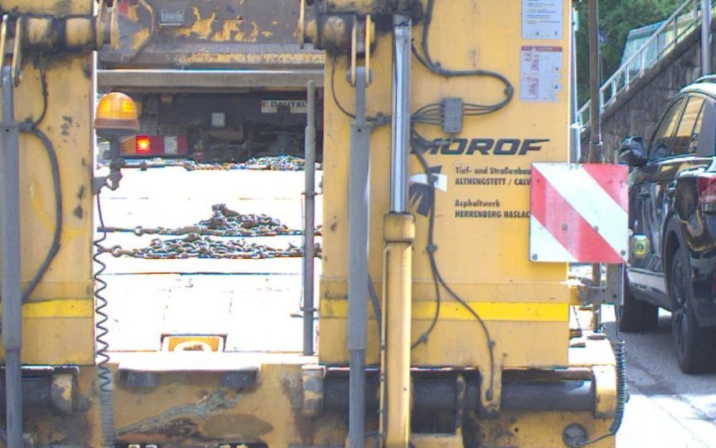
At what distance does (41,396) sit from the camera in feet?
27.1

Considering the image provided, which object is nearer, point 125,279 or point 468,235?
point 468,235

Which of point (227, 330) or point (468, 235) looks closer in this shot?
point (468, 235)

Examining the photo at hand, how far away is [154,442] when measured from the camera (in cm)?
846

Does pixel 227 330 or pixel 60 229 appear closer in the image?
pixel 60 229

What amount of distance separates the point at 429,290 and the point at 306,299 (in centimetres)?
128

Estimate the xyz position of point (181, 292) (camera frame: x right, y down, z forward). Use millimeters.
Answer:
(-595, 231, 9599)

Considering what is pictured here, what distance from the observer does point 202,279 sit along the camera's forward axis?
1003 cm

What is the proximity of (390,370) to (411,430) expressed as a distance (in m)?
0.20

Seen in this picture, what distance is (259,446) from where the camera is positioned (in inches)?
338

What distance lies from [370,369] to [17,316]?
3.37ft

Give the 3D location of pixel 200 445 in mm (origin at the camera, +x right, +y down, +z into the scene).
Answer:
(-473, 664, 8581)

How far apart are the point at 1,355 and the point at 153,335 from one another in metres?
0.74

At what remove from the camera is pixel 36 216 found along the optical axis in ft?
26.7

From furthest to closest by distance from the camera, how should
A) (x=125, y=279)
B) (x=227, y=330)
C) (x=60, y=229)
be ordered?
(x=125, y=279) → (x=227, y=330) → (x=60, y=229)

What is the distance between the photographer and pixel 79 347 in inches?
325

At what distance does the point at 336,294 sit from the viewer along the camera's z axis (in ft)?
31.3

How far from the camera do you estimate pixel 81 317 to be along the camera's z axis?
8.29 meters

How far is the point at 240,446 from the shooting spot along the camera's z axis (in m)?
8.58

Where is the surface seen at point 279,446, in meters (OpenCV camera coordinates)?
(-0.24, 0.67, 8.58)

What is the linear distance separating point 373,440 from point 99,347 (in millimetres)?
839

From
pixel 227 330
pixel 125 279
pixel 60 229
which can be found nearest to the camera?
pixel 60 229

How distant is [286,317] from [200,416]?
24.7 inches
